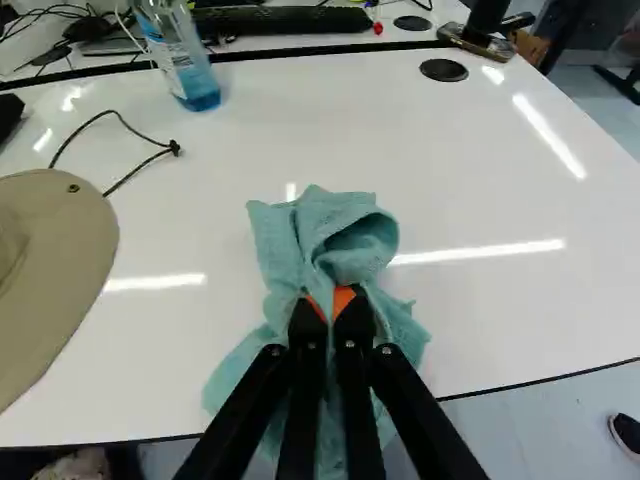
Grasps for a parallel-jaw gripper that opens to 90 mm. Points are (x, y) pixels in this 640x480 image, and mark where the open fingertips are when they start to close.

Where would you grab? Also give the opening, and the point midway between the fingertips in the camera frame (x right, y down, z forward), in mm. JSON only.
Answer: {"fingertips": [[154, 169], [174, 138]], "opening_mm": 65, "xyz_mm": [-222, -129, 321]}

